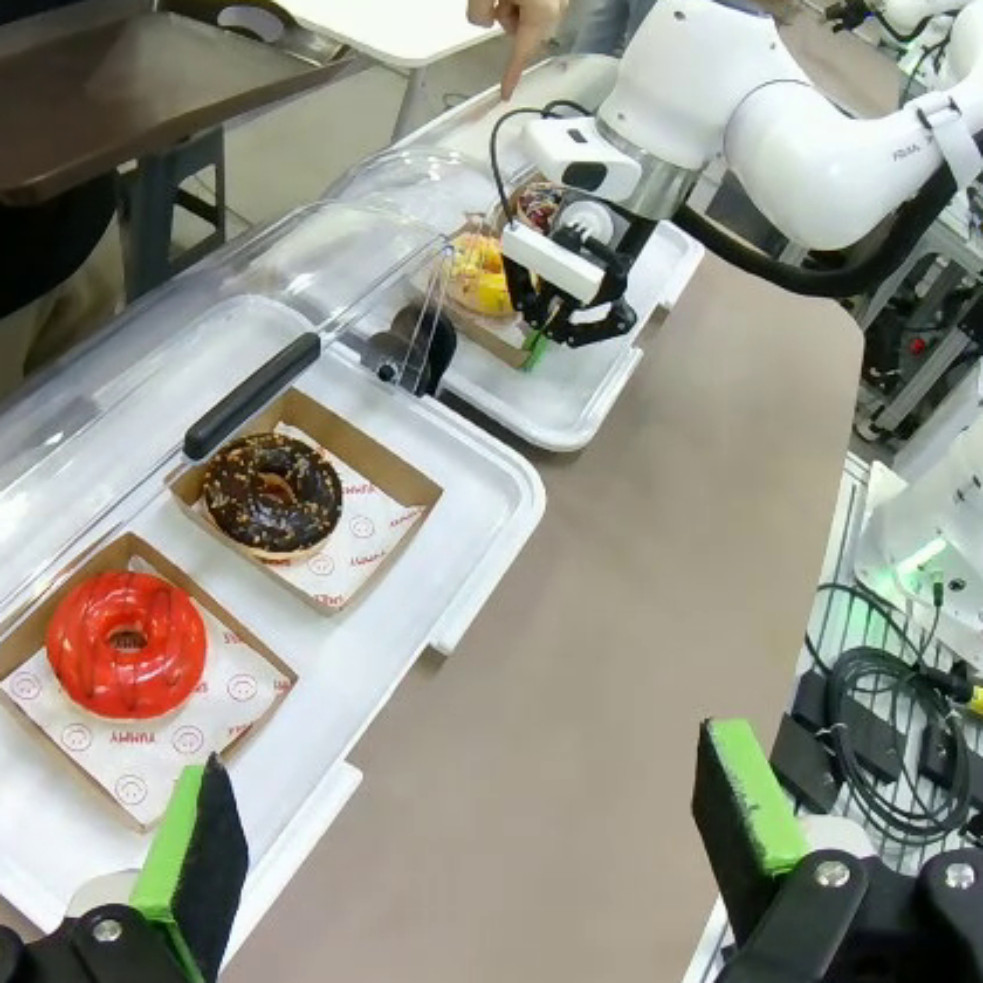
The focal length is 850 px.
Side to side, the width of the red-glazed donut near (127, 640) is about 95 mm.
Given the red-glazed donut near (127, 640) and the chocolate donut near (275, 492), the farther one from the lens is the chocolate donut.
